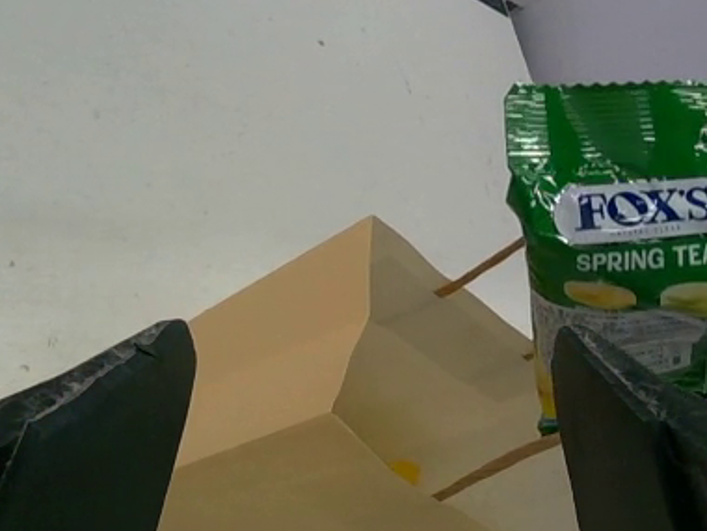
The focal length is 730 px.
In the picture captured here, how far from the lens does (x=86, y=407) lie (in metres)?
0.10

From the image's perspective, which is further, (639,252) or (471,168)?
(471,168)

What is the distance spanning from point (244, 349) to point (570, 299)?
0.14 meters

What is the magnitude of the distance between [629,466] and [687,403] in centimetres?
1.2

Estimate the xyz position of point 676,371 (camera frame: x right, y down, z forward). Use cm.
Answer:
(9.6, 3.2, 21.2)

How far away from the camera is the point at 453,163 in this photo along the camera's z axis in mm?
727

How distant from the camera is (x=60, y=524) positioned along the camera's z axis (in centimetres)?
9.6

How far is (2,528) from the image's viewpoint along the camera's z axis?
0.08 m

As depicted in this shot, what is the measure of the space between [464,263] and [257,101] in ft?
0.79

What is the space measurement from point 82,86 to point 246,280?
0.517ft

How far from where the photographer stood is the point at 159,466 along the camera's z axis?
134mm

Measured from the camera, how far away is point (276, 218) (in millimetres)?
531

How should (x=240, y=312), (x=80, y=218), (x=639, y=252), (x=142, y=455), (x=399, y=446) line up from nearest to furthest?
(x=142, y=455) < (x=639, y=252) < (x=240, y=312) < (x=399, y=446) < (x=80, y=218)

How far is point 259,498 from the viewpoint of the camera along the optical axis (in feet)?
0.91

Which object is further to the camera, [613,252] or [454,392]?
[454,392]

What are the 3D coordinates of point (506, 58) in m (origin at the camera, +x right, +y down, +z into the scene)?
(0.194, -0.261, 0.910)

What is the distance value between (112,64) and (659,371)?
0.40 meters

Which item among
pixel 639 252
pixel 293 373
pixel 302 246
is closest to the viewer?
pixel 639 252

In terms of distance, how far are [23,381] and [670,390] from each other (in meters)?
0.34

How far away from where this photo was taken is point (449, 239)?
0.67 m

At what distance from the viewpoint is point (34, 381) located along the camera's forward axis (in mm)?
373

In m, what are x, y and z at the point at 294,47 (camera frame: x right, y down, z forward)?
(-0.049, -0.185, 0.622)
